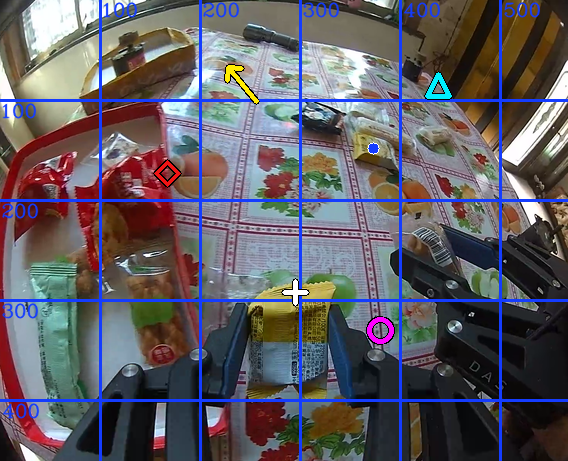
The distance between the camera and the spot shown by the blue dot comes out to 26.2 cm.
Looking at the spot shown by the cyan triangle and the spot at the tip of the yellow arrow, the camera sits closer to the spot at the tip of the yellow arrow.
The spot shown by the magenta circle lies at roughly 17.2 cm from the camera.
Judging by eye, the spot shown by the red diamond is 15.7 cm from the camera.
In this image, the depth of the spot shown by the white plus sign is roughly 12.0 cm.
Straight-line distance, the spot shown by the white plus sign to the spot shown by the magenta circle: 10.3 cm.
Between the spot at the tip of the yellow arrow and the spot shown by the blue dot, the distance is 27.5 cm.
